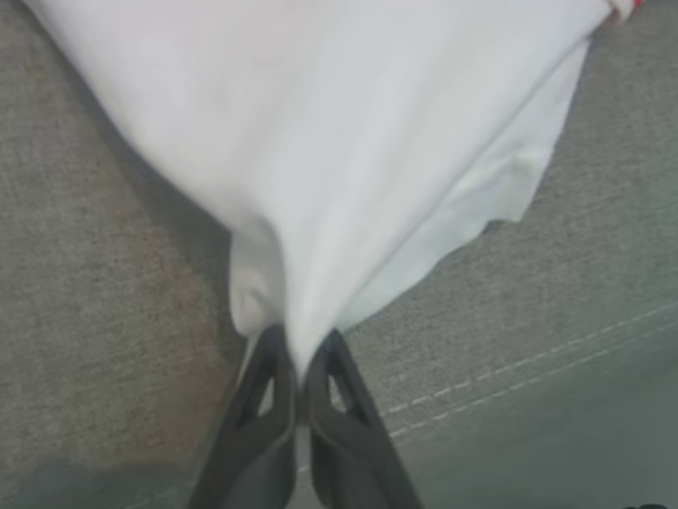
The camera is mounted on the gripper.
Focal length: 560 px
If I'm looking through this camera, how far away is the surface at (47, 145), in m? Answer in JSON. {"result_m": 0.109}
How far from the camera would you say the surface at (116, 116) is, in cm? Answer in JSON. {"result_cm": 10.6}
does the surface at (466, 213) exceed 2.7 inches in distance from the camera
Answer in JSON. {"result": true}
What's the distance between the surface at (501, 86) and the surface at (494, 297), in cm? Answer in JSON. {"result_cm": 5.3}
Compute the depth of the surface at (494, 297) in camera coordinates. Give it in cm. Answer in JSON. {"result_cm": 14.9}
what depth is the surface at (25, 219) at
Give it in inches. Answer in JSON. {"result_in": 4.1}
